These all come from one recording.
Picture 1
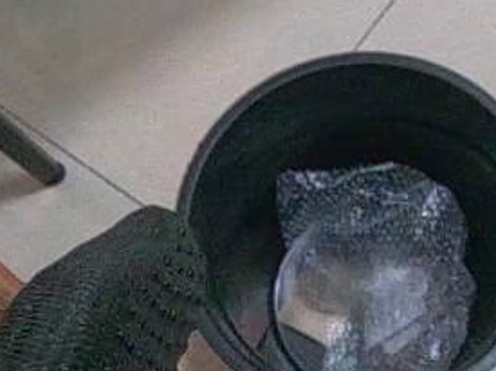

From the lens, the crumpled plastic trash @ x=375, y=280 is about 66 cm away.
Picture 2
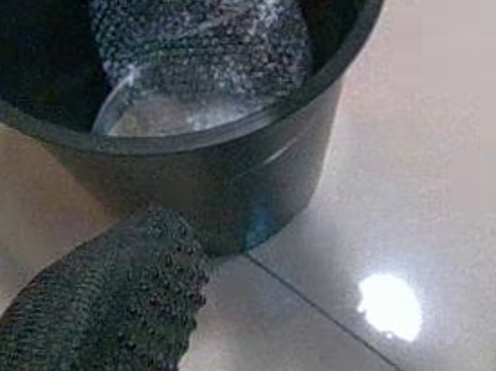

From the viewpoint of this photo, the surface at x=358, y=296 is 58 cm away.
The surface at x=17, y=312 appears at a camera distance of 8 cm.
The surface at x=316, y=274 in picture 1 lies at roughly 68 cm from the camera.
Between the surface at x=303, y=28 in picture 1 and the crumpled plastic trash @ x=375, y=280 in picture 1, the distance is 30 cm.
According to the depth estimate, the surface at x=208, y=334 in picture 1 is 46 cm from the camera.
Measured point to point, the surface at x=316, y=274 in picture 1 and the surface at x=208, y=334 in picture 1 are 23 cm apart.
